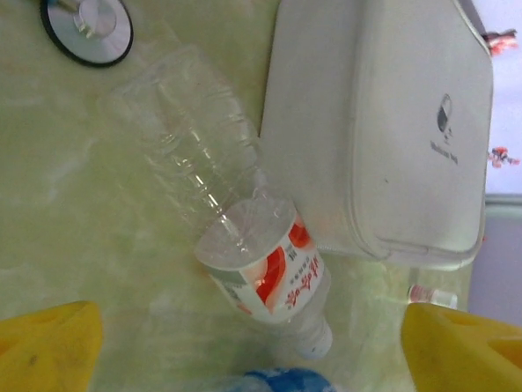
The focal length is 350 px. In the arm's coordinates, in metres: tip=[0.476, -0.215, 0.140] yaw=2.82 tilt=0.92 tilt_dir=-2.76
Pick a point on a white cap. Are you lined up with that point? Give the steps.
White cap: pixel (317, 341)
Going straight down, the gripper lands at: (88, 248)
Offset right in the image ≈ 0.146 m
Offset up in the image ≈ -0.074 m
Image right, in the arm's axes = (cos(yaw), sin(yaw)) = (cos(2.82), sin(2.82)) = (-0.949, 0.316)
Image up, in the arm's axes = (-sin(yaw), cos(yaw)) = (-0.316, -0.949)
Move = offset right * image right + offset up * image up = 0.146 * (-0.949, 0.316) + (-0.074) * (-0.316, -0.949) = (-0.115, 0.116) m
New position = tip + move = (0.476, -0.215) + (-0.115, 0.116) = (0.361, -0.099) m
Distance to move = sqrt((-0.115)^2 + 0.116^2) = 0.163 m
Lined up (within 0.02 m)? 0.163 >= 0.02, so no
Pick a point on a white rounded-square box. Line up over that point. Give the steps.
White rounded-square box: pixel (378, 111)
Going straight down, the gripper lands at: (88, 248)
Offset right in the image ≈ 0.133 m
Offset up in the image ≈ 0.082 m
Image right, in the arm's axes = (cos(yaw), sin(yaw)) = (cos(2.82), sin(2.82)) = (-0.949, 0.316)
Image up, in the arm's axes = (-sin(yaw), cos(yaw)) = (-0.316, -0.949)
Move = offset right * image right + offset up * image up = 0.133 * (-0.949, 0.316) + 0.082 * (-0.316, -0.949) = (-0.152, -0.036) m
New position = tip + move = (0.476, -0.215) + (-0.152, -0.036) = (0.324, -0.251) m
Distance to move = sqrt((-0.152)^2 + (-0.036)^2) = 0.156 m
Lined up already (within 0.02 m)? 0.156 >= 0.02, so no
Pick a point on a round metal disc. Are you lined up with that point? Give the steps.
Round metal disc: pixel (89, 24)
Going straight down, the gripper lands at: (88, 248)
Offset right in the image ≈ -0.007 m
Offset up in the image ≈ 0.115 m
Image right, in the arm's axes = (cos(yaw), sin(yaw)) = (cos(2.82), sin(2.82)) = (-0.949, 0.316)
Image up, in the arm's axes = (-sin(yaw), cos(yaw)) = (-0.316, -0.949)
Move = offset right * image right + offset up * image up = -0.007 * (-0.949, 0.316) + 0.115 * (-0.316, -0.949) = (-0.030, -0.111) m
New position = tip + move = (0.476, -0.215) + (-0.030, -0.111) = (0.446, -0.326) m
Distance to move = sqrt((-0.030)^2 + (-0.111)^2) = 0.115 m
Lined up (within 0.02 m)? 0.115 >= 0.02, so no
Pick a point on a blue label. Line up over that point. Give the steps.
Blue label: pixel (290, 387)
Going straight down, the gripper lands at: (88, 248)
Offset right in the image ≈ 0.118 m
Offset up in the image ≈ -0.098 m
Image right, in the arm's axes = (cos(yaw), sin(yaw)) = (cos(2.82), sin(2.82)) = (-0.949, 0.316)
Image up, in the arm's axes = (-sin(yaw), cos(yaw)) = (-0.316, -0.949)
Move = offset right * image right + offset up * image up = 0.118 * (-0.949, 0.316) + (-0.098) * (-0.316, -0.949) = (-0.081, 0.130) m
New position = tip + move = (0.476, -0.215) + (-0.081, 0.130) = (0.395, -0.085) m
Distance to move = sqrt((-0.081)^2 + 0.130^2) = 0.153 m
Lined up already (within 0.02 m)? 0.153 >= 0.02, so no
